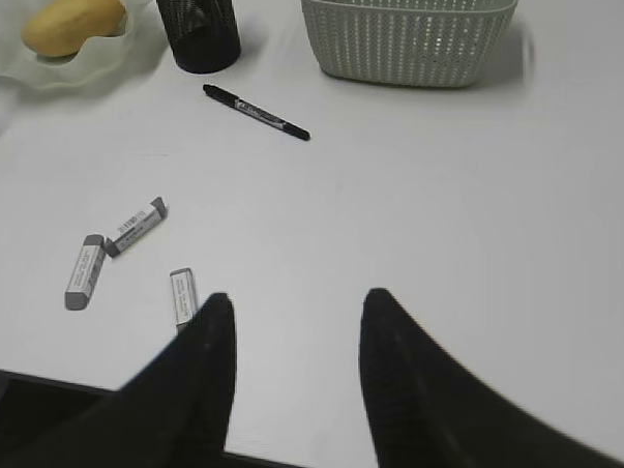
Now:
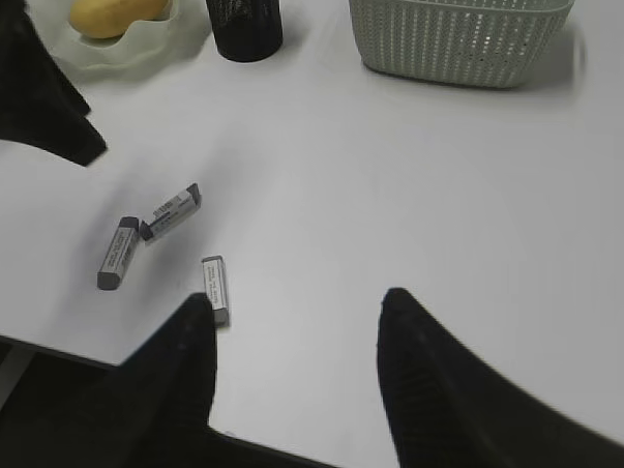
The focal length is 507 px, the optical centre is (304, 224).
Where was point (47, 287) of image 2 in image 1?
[12, 311]
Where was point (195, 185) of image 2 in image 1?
[159, 199]
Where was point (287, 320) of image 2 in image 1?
[259, 327]
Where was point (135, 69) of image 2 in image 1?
[92, 86]
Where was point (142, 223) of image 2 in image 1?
[107, 240]
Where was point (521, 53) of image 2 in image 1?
[471, 52]
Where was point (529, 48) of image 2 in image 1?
[479, 47]
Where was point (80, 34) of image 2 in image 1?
[34, 53]
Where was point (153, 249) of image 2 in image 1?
[120, 265]
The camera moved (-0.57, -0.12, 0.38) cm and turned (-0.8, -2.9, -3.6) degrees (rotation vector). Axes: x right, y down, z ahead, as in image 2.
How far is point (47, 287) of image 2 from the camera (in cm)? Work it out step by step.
In image 1: (12, 311)
Lens distortion: small
Without the rotation = (12, 311) rotated by (0.8, 2.9, 3.6) degrees = (41, 284)
Shift in x = 41 - 47 = -6 px, too small to triangulate
Estimated depth ≈ 40.2 cm
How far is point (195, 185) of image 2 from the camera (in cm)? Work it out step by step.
In image 1: (159, 199)
Lens distortion: small
Without the rotation = (159, 199) rotated by (0.8, 2.9, 3.6) degrees = (188, 184)
Shift in x = 188 - 195 = -7 px, too small to triangulate
Estimated depth ≈ 43.4 cm
